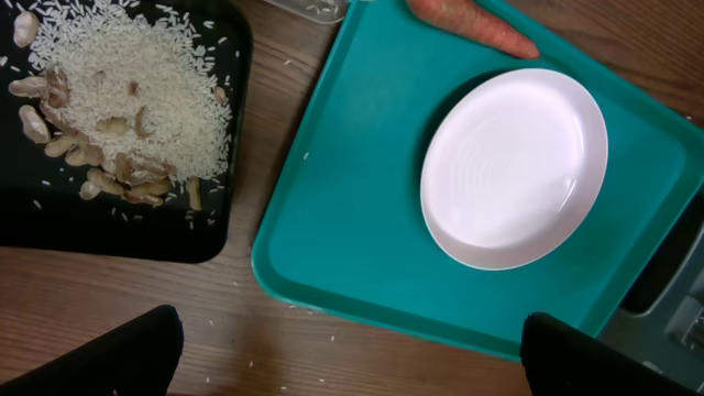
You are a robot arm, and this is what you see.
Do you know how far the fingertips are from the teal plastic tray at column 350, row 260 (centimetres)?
24.3
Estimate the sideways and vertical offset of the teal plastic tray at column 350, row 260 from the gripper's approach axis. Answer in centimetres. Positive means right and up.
[-0.2, -12.8]
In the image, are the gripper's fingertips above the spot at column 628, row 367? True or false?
true
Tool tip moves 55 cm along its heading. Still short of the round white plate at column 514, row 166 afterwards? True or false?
false
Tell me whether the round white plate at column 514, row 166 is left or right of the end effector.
right
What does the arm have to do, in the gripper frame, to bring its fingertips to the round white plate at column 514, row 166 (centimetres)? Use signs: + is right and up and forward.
[15.2, -4.8, 24.4]
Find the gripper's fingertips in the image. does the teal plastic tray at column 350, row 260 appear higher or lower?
higher
